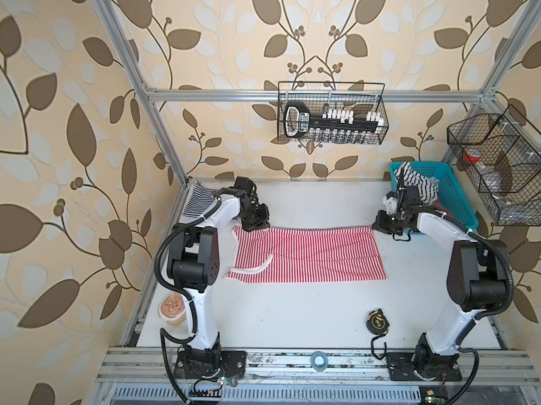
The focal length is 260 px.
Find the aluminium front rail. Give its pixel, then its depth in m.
(119, 366), 0.765 m
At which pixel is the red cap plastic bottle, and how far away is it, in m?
(488, 174), 0.715 m
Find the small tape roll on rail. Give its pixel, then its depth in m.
(319, 361), 0.766 m
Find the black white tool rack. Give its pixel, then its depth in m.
(330, 125), 0.851 m
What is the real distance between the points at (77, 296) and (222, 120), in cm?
72.4
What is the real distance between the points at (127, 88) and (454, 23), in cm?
105.0
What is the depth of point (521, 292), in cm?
80.4
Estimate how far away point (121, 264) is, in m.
0.845
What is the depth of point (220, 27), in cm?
78.8
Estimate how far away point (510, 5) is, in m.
0.750
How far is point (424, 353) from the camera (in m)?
0.667
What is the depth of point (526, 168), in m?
0.735
